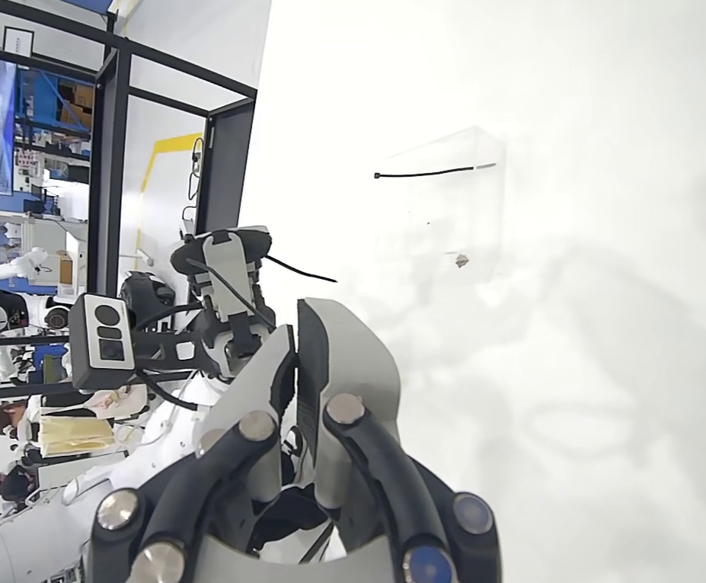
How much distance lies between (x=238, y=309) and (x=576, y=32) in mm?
312

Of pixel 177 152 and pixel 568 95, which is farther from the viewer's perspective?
pixel 177 152

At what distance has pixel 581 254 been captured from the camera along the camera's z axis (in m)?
0.273

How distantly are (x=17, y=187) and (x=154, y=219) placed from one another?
6.016 ft

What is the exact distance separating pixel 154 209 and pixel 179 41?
1.327 metres

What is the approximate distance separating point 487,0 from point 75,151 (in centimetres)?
440.7

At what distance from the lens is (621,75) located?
0.254 metres

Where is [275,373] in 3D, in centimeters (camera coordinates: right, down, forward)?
(-2.2, 2.4, 10.0)

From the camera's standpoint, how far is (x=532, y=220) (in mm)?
296

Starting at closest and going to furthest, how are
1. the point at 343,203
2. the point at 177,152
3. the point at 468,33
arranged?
the point at 468,33, the point at 343,203, the point at 177,152

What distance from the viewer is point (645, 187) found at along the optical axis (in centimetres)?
24.7

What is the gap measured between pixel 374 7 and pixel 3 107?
4.354m

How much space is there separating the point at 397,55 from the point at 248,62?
1.912 meters

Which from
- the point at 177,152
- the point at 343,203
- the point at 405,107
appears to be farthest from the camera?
the point at 177,152

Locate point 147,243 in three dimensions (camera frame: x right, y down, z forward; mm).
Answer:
(-1766, -393, 2953)

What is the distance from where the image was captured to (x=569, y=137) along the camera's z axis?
0.913 ft

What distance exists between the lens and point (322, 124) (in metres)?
0.472

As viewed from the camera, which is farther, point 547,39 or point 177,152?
point 177,152

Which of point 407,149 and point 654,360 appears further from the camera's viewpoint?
point 407,149

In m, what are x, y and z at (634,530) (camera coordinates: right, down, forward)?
(0.186, 0.158, 0.243)

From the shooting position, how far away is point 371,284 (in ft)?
1.347

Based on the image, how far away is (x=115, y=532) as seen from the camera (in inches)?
2.25

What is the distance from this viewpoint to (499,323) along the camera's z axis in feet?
1.028
